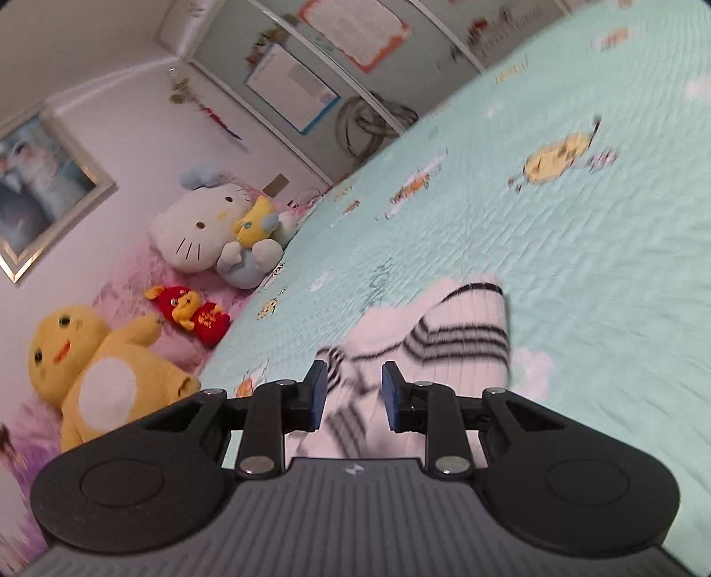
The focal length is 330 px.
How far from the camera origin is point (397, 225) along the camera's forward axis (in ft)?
1.710

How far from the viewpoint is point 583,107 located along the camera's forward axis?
29.7cm

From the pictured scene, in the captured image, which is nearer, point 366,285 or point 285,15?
point 366,285

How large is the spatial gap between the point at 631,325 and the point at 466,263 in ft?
0.591

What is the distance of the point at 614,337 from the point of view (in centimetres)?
13.9

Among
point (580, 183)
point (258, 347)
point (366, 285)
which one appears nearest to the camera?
point (580, 183)

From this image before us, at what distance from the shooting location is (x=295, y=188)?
2.218m

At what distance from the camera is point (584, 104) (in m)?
0.299

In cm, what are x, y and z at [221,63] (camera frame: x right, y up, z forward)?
(-102.3, 169.8, 189.8)

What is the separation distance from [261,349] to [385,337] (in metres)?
0.406

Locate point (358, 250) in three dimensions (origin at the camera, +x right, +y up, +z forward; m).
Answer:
(0.002, 0.072, 0.590)

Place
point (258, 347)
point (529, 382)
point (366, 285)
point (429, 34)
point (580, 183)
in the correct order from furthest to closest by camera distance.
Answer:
point (429, 34), point (258, 347), point (366, 285), point (580, 183), point (529, 382)

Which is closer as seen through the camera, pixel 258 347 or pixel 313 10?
pixel 258 347

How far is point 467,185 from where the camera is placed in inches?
16.54

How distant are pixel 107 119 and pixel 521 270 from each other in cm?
224.2

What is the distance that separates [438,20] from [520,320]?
1.996m

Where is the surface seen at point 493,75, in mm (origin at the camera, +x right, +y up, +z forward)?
(391, 622, 752)

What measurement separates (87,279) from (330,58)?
189.2 centimetres

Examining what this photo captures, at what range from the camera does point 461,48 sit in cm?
147.8

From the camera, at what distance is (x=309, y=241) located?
40.89 inches

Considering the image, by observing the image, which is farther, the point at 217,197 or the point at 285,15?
the point at 285,15

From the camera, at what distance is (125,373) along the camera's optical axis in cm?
78.5

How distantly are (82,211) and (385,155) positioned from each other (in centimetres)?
145.6
